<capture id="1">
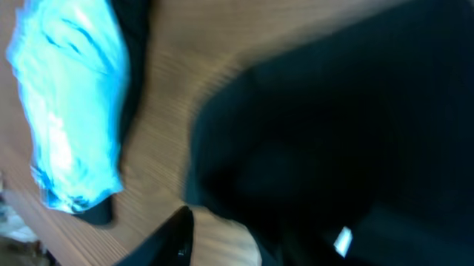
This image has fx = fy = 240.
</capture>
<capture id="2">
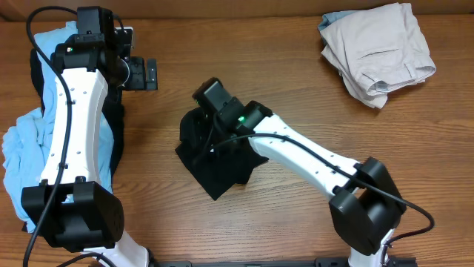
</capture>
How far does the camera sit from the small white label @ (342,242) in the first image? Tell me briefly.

0.19 meters or so.

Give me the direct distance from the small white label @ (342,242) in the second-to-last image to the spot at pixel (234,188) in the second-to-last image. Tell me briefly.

0.11 meters or so.

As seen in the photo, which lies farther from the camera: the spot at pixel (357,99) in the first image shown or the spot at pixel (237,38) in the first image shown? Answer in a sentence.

That would be the spot at pixel (237,38) in the first image shown.

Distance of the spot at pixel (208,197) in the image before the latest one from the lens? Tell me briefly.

0.26 meters from the camera.

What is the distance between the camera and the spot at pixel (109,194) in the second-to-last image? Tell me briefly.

Close to 0.34 meters.

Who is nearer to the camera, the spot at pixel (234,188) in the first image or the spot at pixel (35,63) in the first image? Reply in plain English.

Going with the spot at pixel (234,188) in the first image.

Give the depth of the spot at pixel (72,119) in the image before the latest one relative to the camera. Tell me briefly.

About 0.35 meters.

